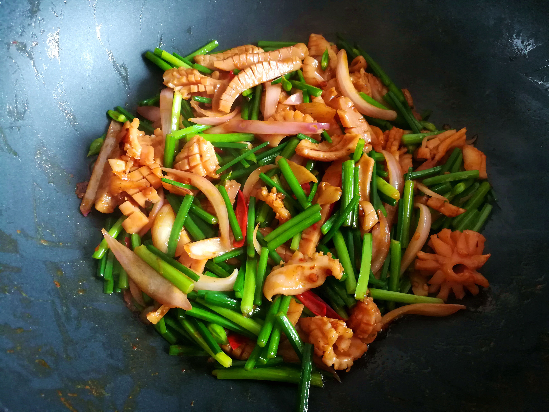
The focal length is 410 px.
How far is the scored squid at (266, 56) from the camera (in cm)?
31.2
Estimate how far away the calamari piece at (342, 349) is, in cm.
24.8
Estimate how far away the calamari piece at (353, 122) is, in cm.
29.2
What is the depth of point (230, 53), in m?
0.312
